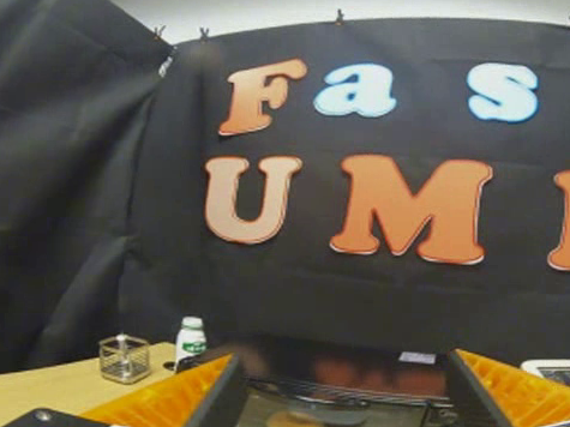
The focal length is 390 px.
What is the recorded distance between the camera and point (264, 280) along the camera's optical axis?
3.547 ft

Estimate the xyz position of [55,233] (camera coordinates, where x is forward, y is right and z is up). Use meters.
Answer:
(1.038, -0.695, -0.061)

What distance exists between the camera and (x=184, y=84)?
4.083ft

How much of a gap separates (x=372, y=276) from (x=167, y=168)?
0.749 metres

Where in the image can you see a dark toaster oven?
(347, 424)

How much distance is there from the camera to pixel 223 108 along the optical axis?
3.973 ft

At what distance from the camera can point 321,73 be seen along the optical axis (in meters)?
1.086

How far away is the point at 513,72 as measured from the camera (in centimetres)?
85.3

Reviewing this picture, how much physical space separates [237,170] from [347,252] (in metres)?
0.432

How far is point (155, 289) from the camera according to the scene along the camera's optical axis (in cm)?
122.1

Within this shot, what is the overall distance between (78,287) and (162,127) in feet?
2.147

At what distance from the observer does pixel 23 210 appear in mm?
882

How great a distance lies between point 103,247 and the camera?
1192 millimetres

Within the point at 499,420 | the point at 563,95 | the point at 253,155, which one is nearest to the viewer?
the point at 499,420

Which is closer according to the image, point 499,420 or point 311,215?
point 499,420

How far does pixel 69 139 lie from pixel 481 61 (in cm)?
116.0

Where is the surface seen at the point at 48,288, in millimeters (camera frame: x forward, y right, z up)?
(1038, -742, -252)

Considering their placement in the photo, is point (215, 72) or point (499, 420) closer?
point (499, 420)
